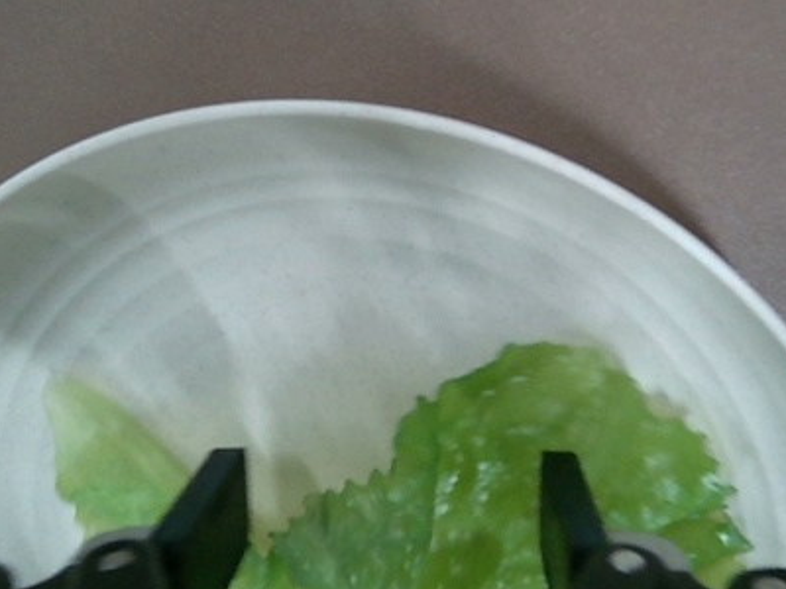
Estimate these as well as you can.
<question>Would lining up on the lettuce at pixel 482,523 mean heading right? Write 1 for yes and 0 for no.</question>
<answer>1</answer>
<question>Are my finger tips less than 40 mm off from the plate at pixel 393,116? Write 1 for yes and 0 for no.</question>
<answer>0</answer>
